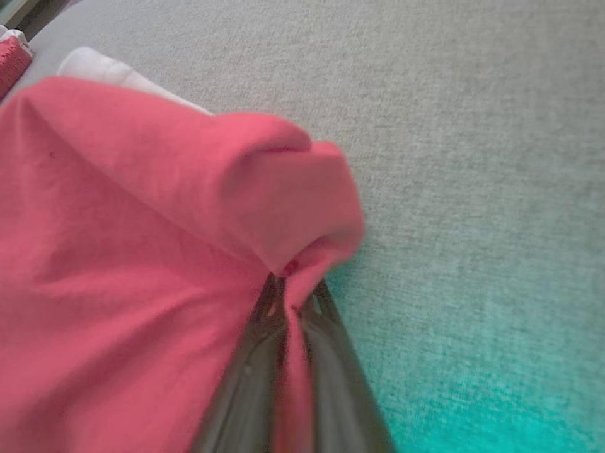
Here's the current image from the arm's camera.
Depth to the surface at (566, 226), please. Estimated at 8.5 cm.
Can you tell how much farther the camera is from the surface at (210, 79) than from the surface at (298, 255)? Close to 8.0 cm.
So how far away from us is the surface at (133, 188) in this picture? Close to 8.6 cm.
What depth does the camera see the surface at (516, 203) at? 9.2 cm from the camera.
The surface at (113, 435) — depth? Maybe 9.1 cm.
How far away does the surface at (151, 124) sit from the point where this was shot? 8.2 cm, roughly.
